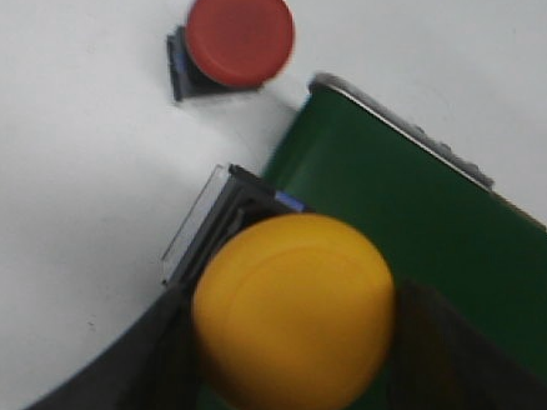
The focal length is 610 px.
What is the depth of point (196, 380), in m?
0.12
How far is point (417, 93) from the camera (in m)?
0.31
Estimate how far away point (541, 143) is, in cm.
33.0
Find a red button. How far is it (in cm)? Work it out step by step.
Position in the image: (239, 29)
Edges: (186, 33), (294, 33)
Apparent size = 294 − 186 = 108 px
Physical size ≈ 3.7 cm
Depth = focal length × physical size / apparent size = 610 × 3.7 / 108 = 20.9 cm
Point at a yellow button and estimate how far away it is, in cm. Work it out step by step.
Position in the image: (294, 298)
Edges: (197, 333), (393, 305)
Apparent size = √((393 − 197)² + (333 − 305)²) = 198 px
Physical size ≈ 3.9 cm
Depth = focal length × physical size / apparent size = 610 × 3.9 / 198 = 12.0 cm
